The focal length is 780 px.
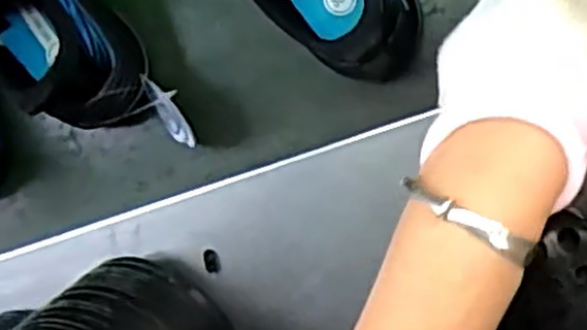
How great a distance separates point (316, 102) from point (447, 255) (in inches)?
9.09

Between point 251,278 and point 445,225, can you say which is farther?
point 251,278

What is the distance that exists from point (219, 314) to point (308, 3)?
7.66 inches

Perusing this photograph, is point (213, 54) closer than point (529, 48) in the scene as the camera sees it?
No

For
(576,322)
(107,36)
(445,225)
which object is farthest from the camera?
(107,36)

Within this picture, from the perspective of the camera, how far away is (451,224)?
27.8cm

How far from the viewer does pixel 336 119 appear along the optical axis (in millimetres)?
488

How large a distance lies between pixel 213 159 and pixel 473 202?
259mm

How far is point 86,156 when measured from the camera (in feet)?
1.728

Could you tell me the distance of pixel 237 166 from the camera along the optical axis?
50.8cm

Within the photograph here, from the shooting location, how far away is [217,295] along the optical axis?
1.609 ft

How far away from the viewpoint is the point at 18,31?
501 millimetres

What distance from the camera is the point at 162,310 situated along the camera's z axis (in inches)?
17.94

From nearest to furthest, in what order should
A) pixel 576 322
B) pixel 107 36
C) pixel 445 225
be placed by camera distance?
pixel 445 225
pixel 576 322
pixel 107 36

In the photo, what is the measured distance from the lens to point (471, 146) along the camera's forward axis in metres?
0.290

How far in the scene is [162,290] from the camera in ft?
1.520

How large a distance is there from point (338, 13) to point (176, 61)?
12.5 cm

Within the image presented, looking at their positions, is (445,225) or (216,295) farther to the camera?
(216,295)

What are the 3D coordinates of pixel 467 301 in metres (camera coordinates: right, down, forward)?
(0.061, 0.047, 0.271)

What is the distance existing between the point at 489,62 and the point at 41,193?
1.112 feet

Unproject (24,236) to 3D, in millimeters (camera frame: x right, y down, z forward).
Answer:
(-177, 46, 548)

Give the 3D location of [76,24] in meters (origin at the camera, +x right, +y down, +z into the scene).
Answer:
(-0.124, -0.082, 0.458)

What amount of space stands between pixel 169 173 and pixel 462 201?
0.274m
